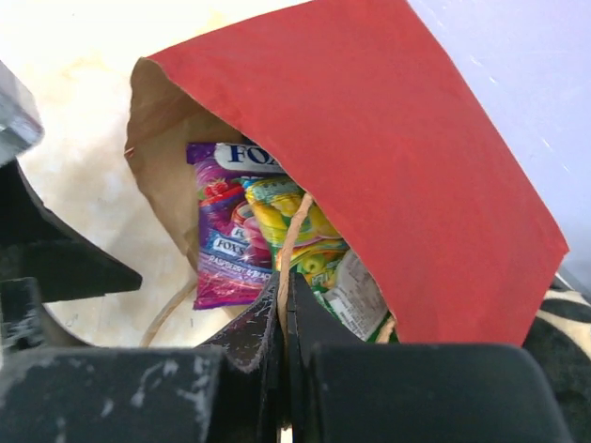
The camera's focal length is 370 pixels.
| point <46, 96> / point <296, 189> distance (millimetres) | 220 |
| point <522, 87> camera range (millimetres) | 397 |
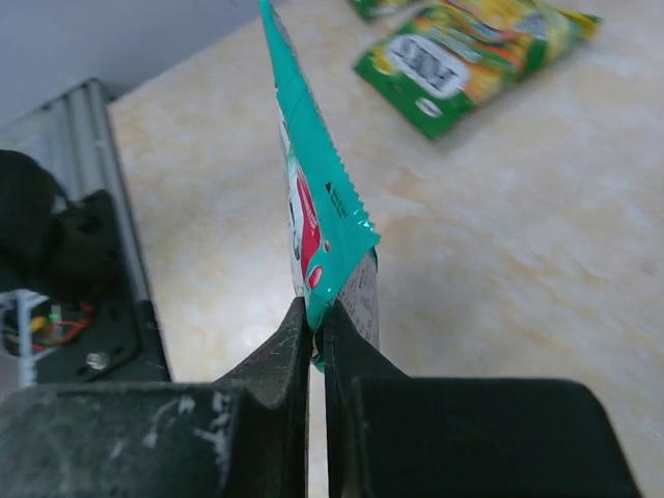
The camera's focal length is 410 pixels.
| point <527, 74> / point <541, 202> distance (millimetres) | 120 |
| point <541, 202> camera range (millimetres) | 302 |
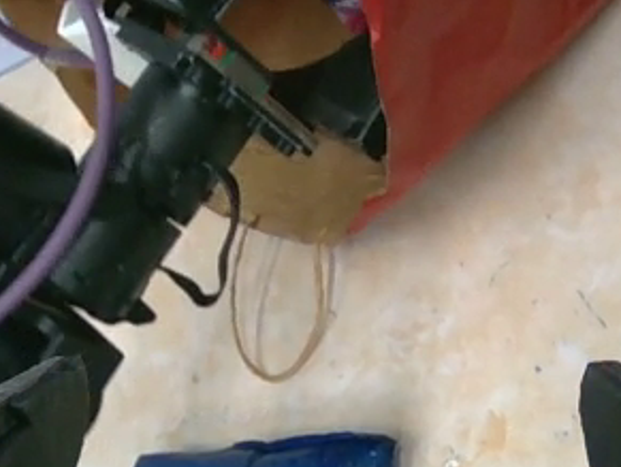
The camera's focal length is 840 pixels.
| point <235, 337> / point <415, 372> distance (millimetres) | 132 |
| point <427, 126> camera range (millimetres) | 352 |
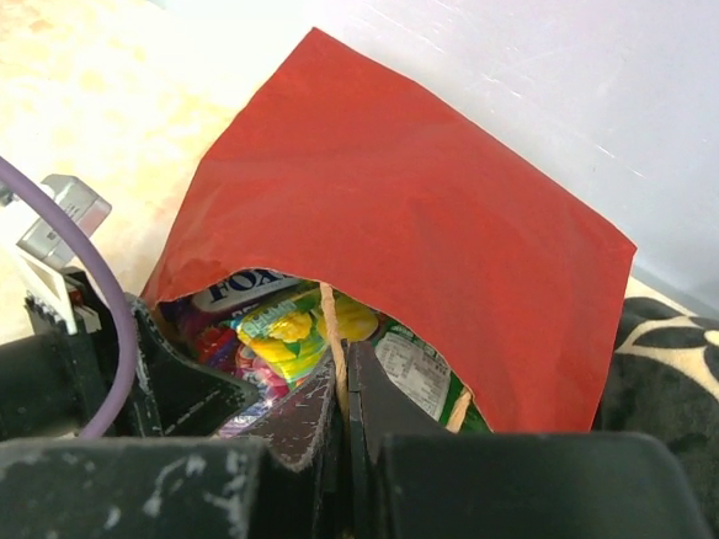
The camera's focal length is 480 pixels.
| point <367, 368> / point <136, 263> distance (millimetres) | 325 |
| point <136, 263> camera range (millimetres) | 384 |
